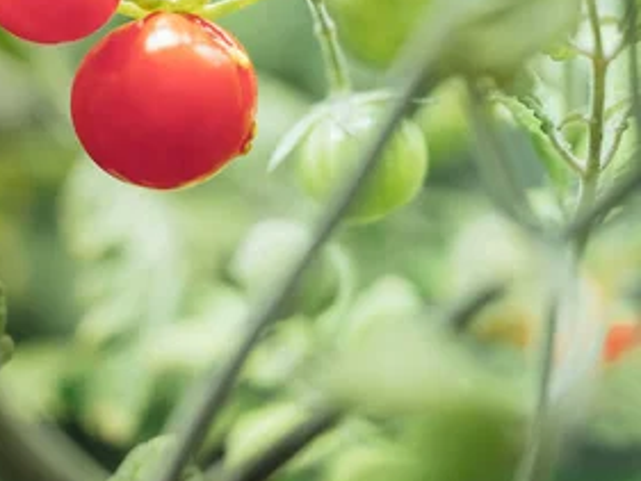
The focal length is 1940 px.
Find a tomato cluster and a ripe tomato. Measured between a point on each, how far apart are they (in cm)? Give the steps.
Tomato cluster: pixel (135, 67), depth ≈ 28.2 cm
Ripe tomato: pixel (165, 101), depth ≈ 28.0 cm
Difference in the image plane ≈ 0.6 cm
Depth difference = 28.2 - 28.0 = 0.2 cm
Distance = sqrt(difference in the image plane^2 + depth difference^2) = sqrt(0.6^2 + 0.2^2) = 0.6 cm
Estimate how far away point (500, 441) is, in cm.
22.7
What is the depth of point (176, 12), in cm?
29.5
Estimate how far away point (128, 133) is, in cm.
28.3
